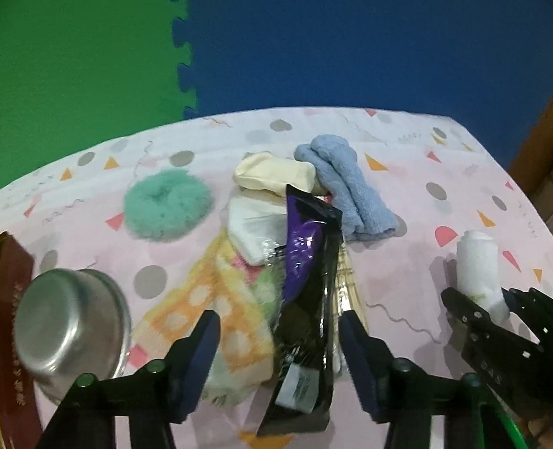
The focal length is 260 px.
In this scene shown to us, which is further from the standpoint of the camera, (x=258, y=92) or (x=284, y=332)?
(x=258, y=92)

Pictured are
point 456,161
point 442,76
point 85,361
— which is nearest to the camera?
point 85,361

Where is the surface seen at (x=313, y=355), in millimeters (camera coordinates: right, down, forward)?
(20, 70, 124)

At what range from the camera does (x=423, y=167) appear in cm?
31.2

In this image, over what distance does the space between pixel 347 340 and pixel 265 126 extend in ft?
1.00

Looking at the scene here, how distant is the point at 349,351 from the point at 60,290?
0.639ft

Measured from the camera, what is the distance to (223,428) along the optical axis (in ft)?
0.41

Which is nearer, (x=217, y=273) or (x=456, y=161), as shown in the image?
(x=217, y=273)

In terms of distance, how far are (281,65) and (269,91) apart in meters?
0.05

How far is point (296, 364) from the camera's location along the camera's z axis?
124mm

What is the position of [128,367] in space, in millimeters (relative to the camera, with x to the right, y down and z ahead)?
(-110, 101, 144)

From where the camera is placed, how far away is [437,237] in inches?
9.19

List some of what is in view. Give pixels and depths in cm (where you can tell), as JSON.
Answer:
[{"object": "yellow-orange dotted cloth", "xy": [234, 324], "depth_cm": 14.2}, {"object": "dark red box", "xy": [11, 341]}, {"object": "teal fluffy round", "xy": [168, 204], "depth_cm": 21.2}, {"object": "upturned metal bowl", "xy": [69, 329], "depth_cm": 12.1}, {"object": "folded blue towel", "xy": [345, 187], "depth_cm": 21.5}, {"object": "cream cloth", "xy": [274, 172], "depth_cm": 19.8}]

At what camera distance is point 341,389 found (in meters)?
0.14

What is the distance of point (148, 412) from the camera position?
0.05m

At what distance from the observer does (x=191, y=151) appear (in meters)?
0.30

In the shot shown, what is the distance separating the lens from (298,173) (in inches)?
7.94

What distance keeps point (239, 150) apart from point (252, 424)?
280mm
